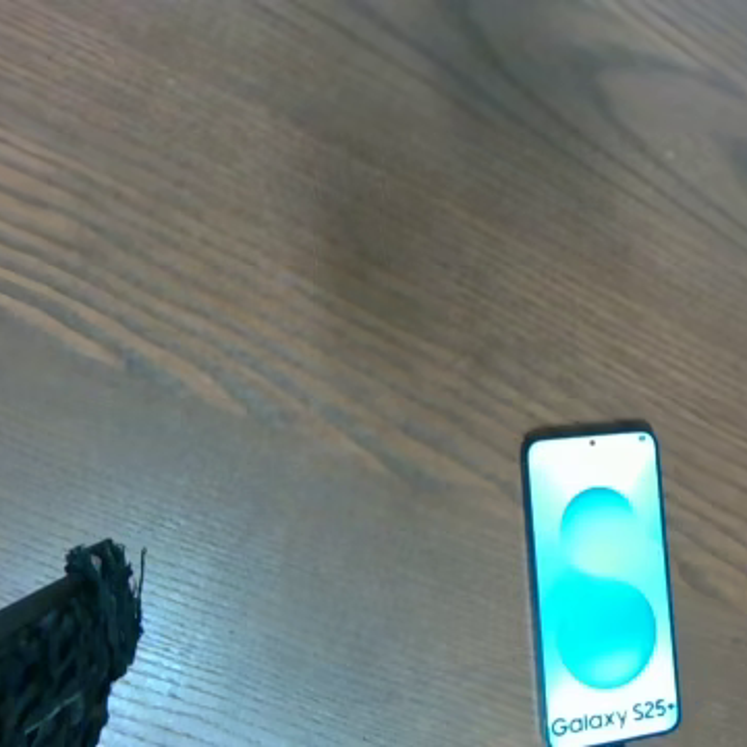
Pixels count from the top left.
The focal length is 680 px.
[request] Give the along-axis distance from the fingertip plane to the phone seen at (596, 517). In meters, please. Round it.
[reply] 0.21 meters
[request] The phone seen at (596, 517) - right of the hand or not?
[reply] yes
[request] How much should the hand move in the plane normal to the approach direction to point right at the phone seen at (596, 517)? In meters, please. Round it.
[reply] 0.08 meters right, then 0.15 meters down
